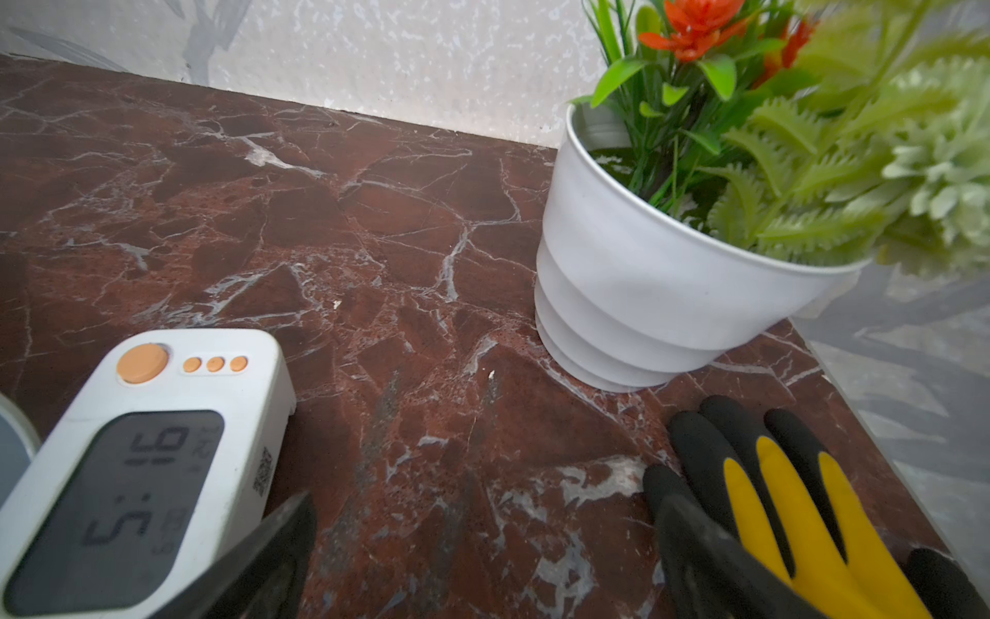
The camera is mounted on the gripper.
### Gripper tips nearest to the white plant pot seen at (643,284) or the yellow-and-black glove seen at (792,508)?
the white plant pot

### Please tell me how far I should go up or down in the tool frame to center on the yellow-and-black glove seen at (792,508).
2.2 inches down

